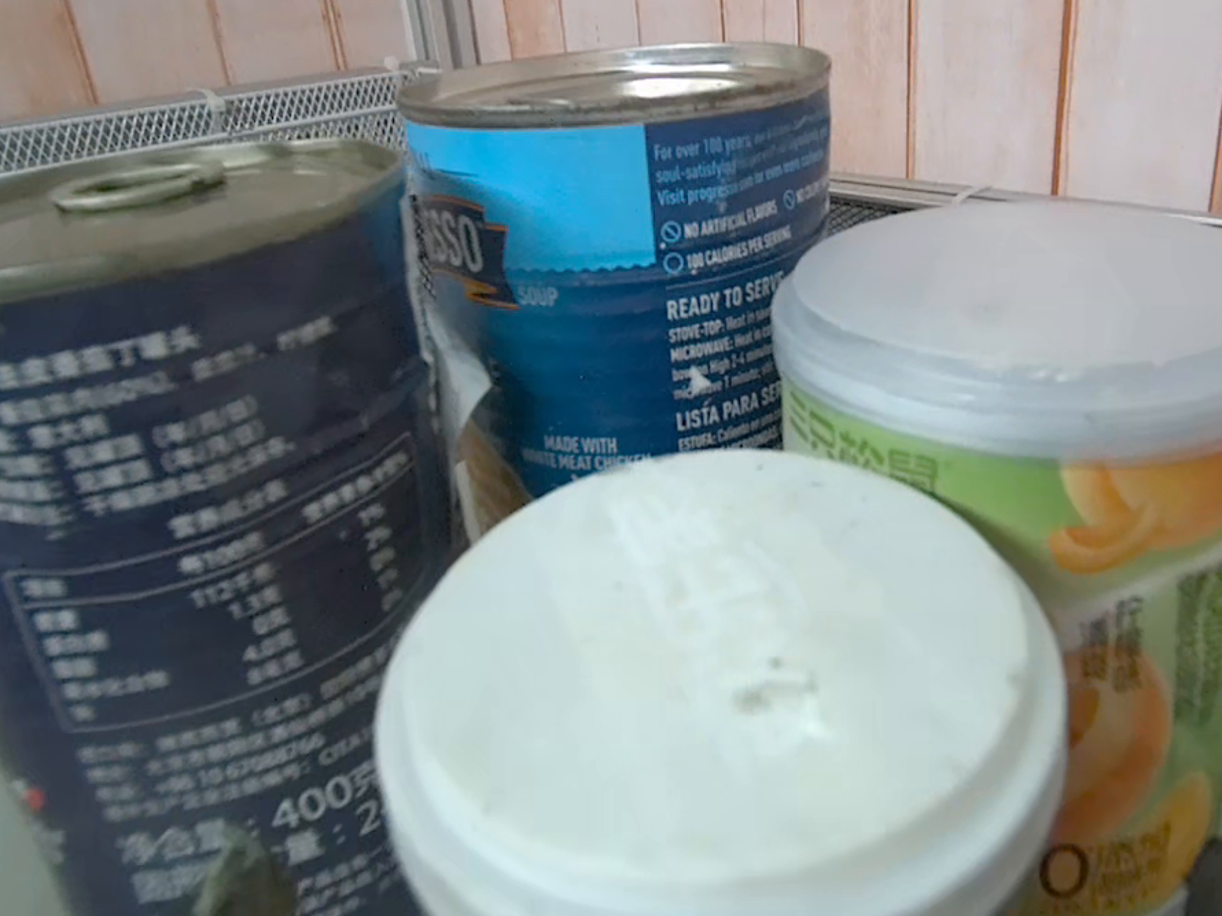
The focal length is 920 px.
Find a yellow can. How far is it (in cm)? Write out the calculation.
Position in the image: (720, 743)
Opposite edges: (392, 828), (1048, 828)
Apparent size = 1048 − 392 = 656 px
Actual size ≈ 5.4 cm
Depth = focal length × actual size / apparent size = 920 × 5.4 / 656 = 7.6 cm
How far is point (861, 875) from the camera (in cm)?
6.8
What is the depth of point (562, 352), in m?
0.159
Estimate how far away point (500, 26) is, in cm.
61.4
